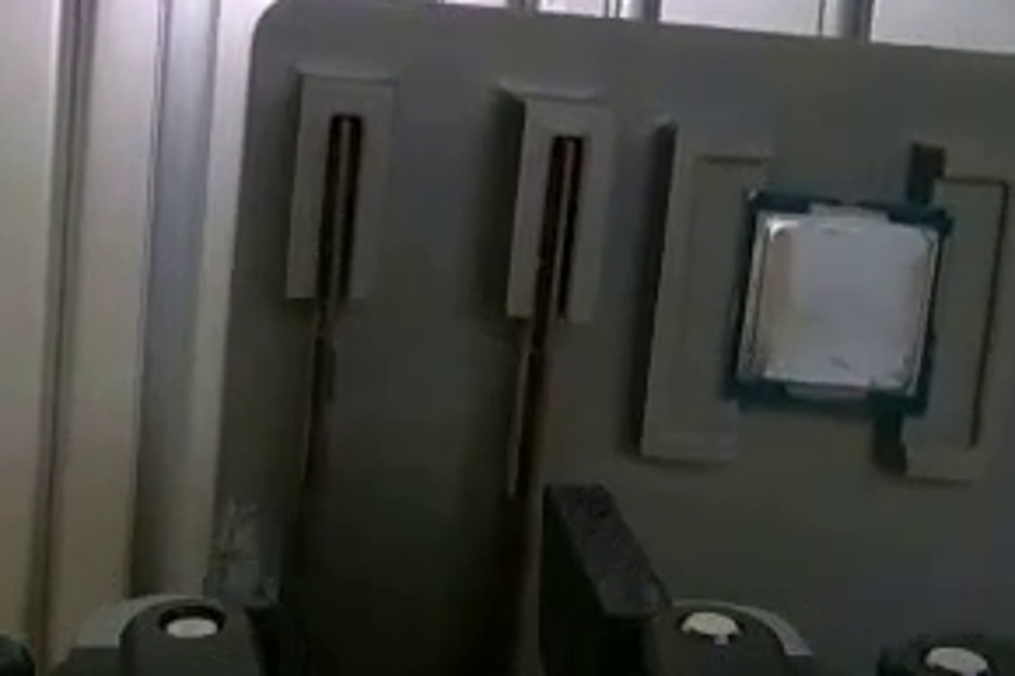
estimated width of the square silver processor ... 32 millimetres
the square silver processor range from camera ... 236 millimetres
